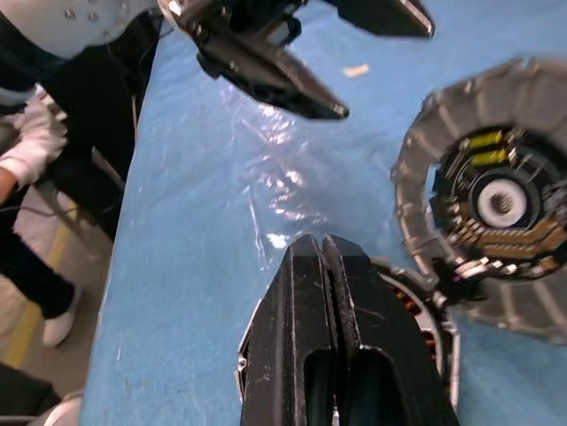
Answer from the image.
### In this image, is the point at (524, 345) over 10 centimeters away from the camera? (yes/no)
yes

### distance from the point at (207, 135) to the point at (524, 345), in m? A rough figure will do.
The distance of the point at (207, 135) from the point at (524, 345) is about 0.34 meters.

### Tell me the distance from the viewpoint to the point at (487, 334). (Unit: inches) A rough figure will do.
The distance between the lens and the point at (487, 334) is 6 inches.

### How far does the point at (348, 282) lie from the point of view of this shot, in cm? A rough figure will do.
From the lens, the point at (348, 282) is about 7 centimeters away.

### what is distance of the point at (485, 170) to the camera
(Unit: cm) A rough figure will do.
The distance between the lens and the point at (485, 170) is 12 centimeters.

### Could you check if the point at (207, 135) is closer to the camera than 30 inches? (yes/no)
yes

